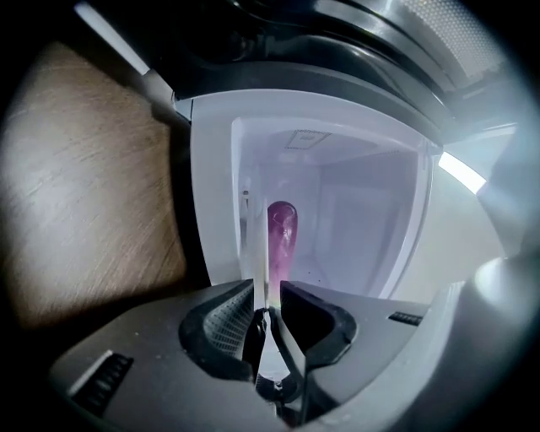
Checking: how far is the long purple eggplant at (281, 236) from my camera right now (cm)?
14 cm

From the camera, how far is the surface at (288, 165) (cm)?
31 cm

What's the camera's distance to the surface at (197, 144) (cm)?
7 cm

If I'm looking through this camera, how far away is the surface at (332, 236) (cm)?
28 cm

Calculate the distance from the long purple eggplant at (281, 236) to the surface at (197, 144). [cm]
11 cm

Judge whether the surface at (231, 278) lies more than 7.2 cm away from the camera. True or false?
true

